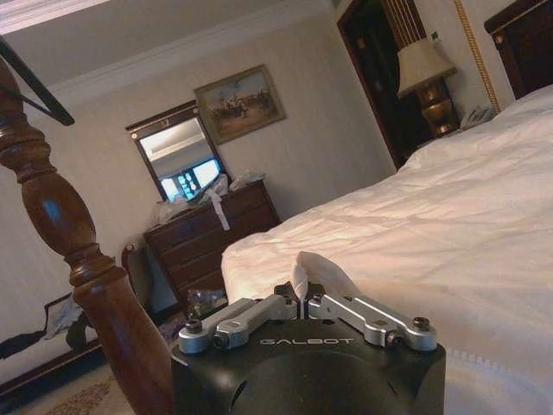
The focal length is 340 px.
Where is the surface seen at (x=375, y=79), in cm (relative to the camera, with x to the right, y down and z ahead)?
(104.9, -144.7, 370.7)

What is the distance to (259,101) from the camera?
362.3 centimetres

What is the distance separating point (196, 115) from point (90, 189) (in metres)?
1.279

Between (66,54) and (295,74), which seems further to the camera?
(295,74)

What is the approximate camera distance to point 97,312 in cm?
55.1

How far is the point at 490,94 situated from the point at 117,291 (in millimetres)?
2684

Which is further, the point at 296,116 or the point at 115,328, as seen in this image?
the point at 296,116

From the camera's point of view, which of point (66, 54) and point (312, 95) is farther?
point (312, 95)

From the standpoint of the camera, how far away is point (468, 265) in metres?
0.509

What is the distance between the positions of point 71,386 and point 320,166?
3045 millimetres

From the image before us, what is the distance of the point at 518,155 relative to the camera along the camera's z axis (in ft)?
3.209

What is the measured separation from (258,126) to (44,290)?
2677mm

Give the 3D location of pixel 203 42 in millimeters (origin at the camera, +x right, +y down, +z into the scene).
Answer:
(-783, -1751, 3493)

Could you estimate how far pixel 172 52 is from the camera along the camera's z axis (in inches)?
135.30

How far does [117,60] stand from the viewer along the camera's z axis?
128.90 inches

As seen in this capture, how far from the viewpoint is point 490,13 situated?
6.984ft

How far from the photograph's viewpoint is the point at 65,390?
2.664 meters

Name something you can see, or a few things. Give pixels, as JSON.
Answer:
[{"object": "clothes", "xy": [315, 271]}]
